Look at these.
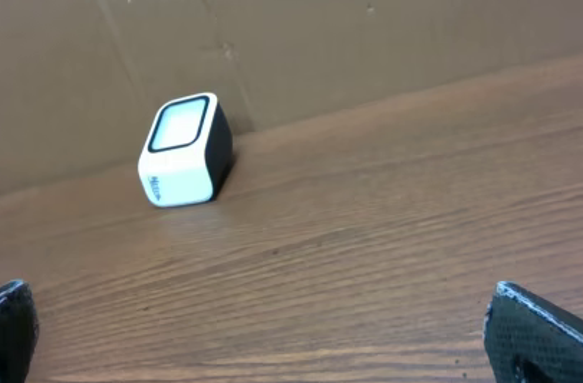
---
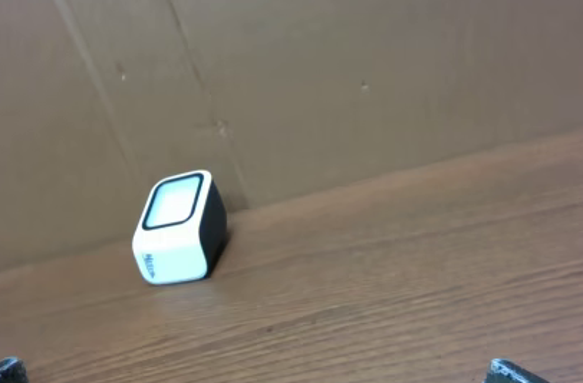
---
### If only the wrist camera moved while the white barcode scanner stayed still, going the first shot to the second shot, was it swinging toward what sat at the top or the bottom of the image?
the top

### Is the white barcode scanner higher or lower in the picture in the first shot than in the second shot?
higher

